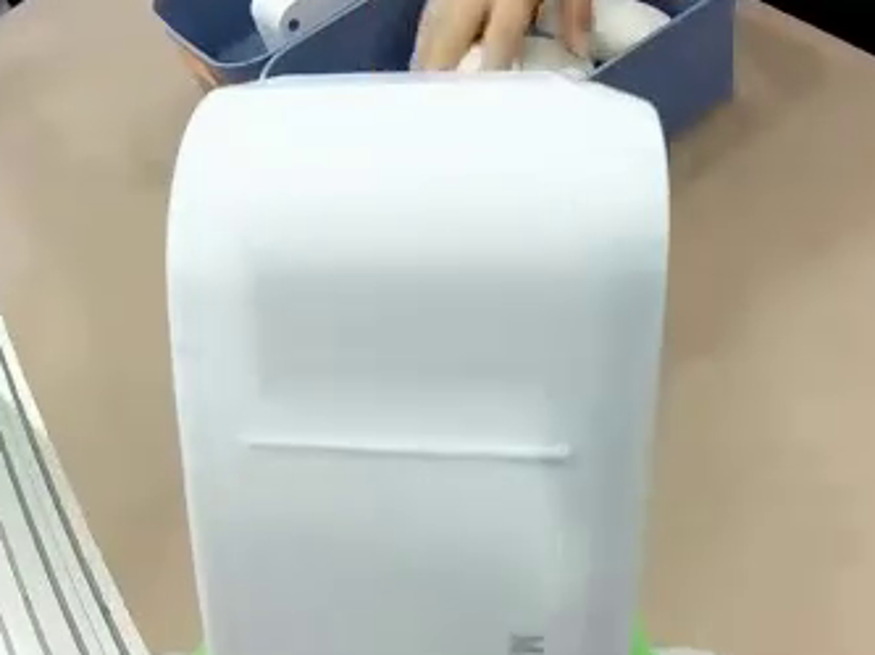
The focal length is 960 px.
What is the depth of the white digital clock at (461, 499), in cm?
9.3
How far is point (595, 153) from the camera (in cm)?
8.3
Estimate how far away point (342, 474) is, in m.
0.09
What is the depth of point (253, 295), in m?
0.08
